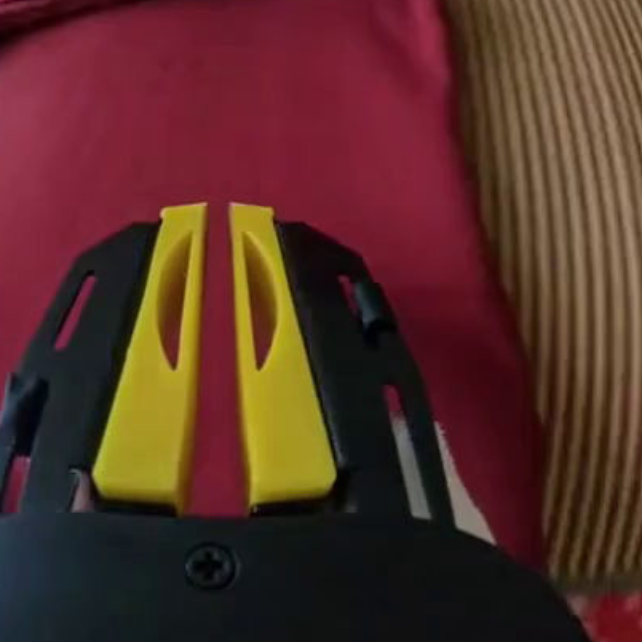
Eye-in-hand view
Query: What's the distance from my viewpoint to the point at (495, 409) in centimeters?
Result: 15.9 cm
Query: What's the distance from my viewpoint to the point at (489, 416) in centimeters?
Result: 15.9 cm
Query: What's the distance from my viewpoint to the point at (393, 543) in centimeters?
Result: 5.6 cm
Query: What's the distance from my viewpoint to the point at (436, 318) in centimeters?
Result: 17.0 cm
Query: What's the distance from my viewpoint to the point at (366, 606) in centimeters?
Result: 5.0 cm
